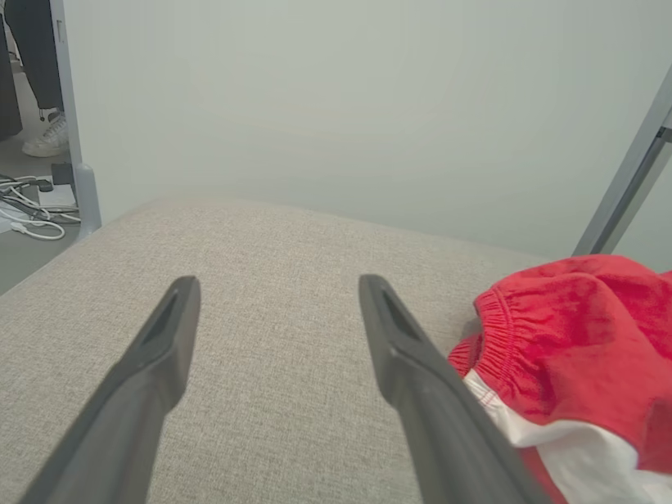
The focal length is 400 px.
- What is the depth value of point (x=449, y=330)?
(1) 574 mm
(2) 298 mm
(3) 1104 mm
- 2
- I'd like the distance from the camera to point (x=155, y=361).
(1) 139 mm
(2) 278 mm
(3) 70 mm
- 3
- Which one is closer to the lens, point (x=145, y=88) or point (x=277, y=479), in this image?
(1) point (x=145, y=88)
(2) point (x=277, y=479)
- 2
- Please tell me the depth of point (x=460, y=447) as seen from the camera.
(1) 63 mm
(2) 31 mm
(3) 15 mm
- 1
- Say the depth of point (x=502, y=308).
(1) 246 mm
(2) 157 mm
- 1
